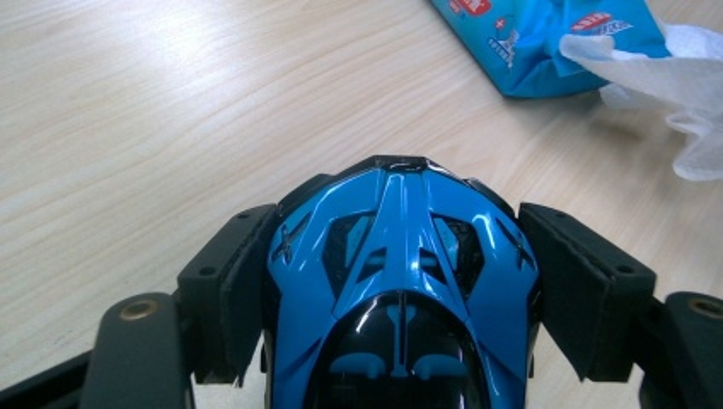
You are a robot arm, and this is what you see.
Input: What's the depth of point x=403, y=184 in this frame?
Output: 82 mm
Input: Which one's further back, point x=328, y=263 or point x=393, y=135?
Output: point x=393, y=135
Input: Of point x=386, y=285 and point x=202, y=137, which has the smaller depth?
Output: point x=386, y=285
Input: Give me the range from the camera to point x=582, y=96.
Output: 270 mm
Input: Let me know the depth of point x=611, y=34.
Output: 238 mm
